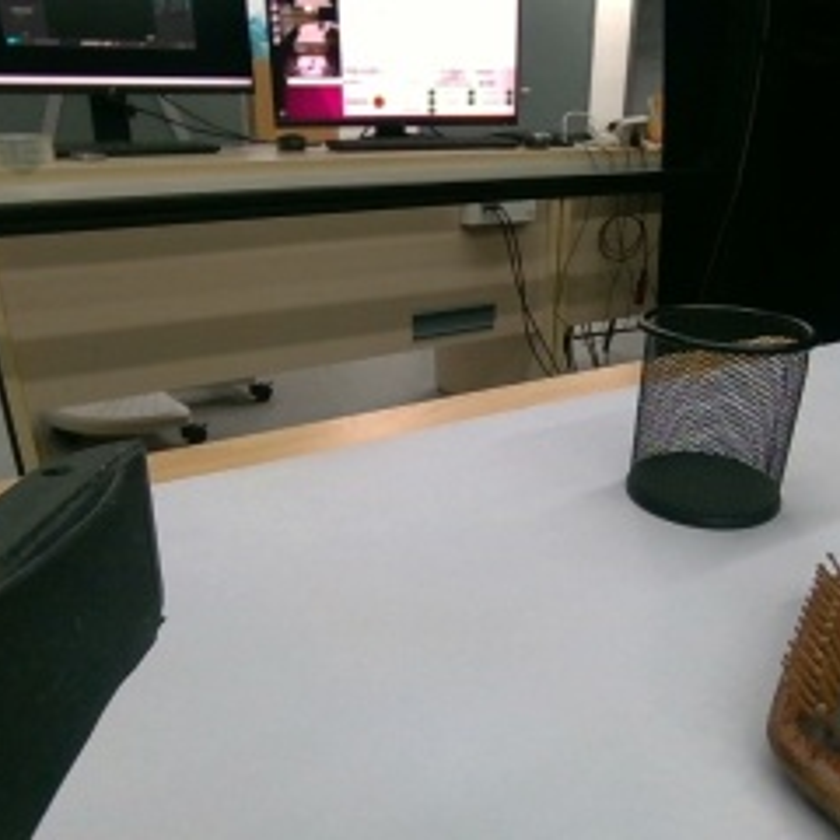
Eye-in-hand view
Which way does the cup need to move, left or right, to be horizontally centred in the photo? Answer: left
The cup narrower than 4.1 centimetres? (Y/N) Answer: N
